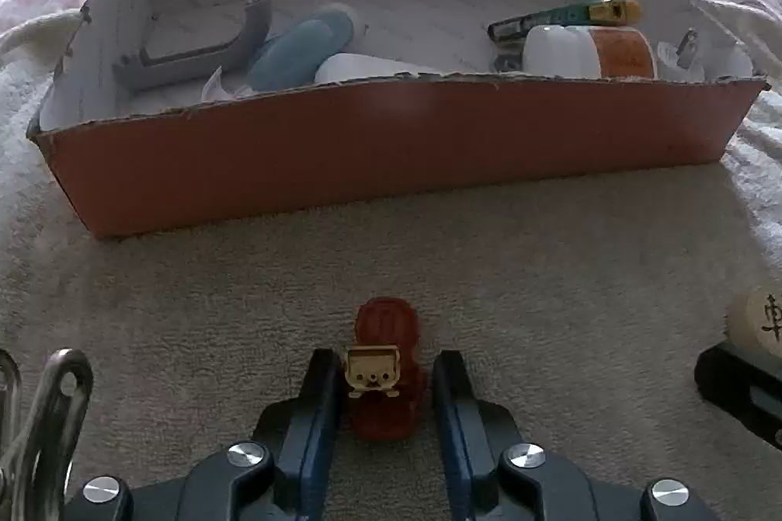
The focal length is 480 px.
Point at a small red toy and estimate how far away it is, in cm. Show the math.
Position in the image: (387, 382)
Endpoints: (344, 373), (418, 364)
Apparent size = sqrt((418 - 344)^2 + (373 - 364)^2) = 75 px
Actual size ≈ 1.9 cm
Depth = focal length * actual size / apparent size = 480 * 1.9 / 75 = 12.2 cm
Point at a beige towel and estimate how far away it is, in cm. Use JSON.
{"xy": [158, 343], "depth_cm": 12.3}
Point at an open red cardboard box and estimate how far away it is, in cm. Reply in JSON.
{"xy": [391, 157], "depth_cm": 14.2}
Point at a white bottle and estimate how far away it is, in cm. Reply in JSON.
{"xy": [585, 52], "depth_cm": 14.9}
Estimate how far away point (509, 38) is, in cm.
21.1
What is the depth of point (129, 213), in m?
0.14
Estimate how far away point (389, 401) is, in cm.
11.2
